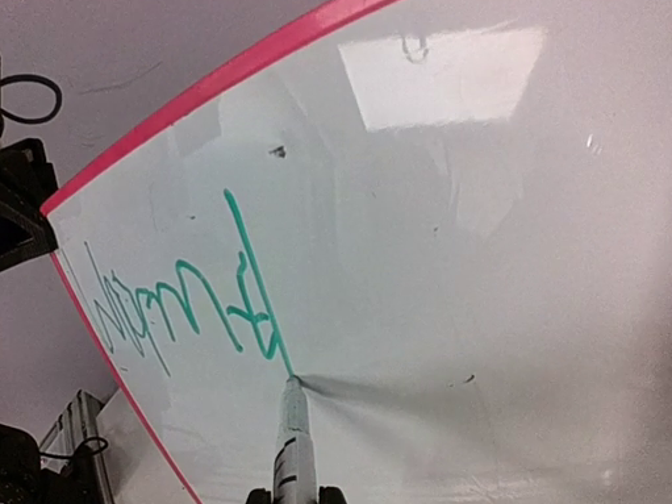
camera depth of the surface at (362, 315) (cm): 11.1
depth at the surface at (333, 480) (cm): 15.2
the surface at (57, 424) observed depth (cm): 56.4
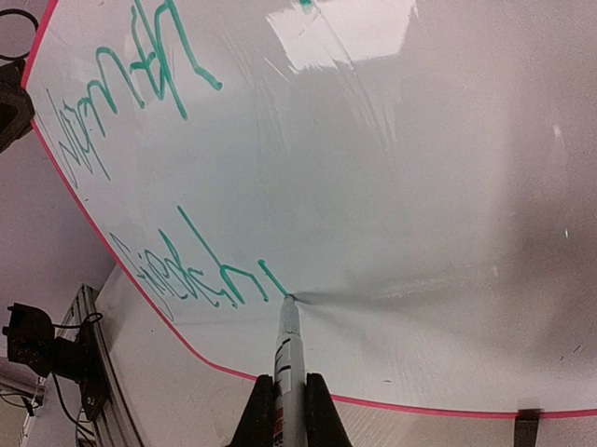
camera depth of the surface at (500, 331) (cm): 9.7
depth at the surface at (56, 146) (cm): 17.3
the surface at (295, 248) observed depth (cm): 12.2
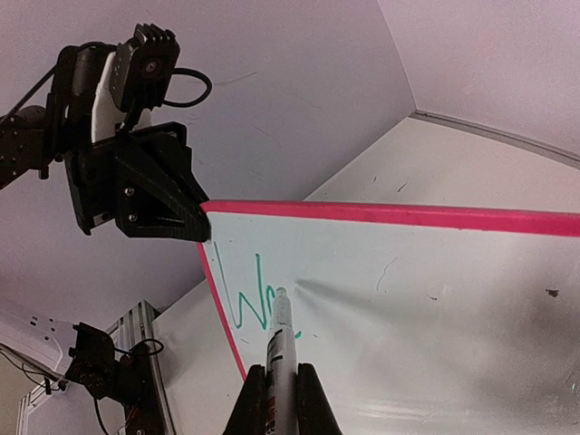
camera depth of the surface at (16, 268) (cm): 43.4
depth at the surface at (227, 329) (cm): 21.8
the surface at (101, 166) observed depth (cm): 17.9
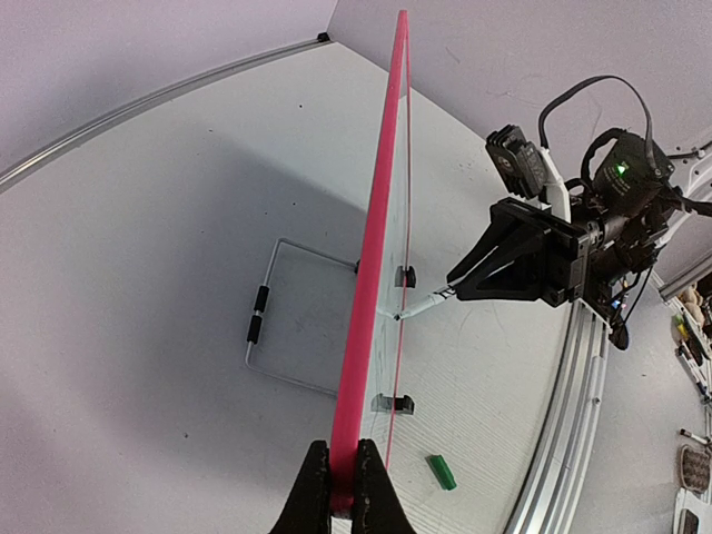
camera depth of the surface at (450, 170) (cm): 63.5
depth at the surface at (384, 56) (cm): 79.5
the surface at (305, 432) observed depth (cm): 32.4
